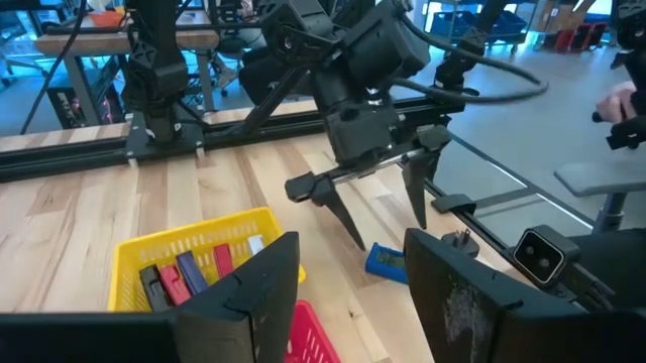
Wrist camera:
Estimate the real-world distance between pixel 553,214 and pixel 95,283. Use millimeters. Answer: Roughly 2081 millimeters.
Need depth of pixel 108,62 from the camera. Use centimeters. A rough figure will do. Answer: Roughly 231 centimeters.
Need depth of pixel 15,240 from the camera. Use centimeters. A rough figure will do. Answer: Roughly 39 centimeters.
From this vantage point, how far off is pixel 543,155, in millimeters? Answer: Roughly 2326 millimeters.
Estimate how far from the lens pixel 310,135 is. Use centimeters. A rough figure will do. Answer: Roughly 65 centimeters.
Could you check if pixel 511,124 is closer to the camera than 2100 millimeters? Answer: Nope.
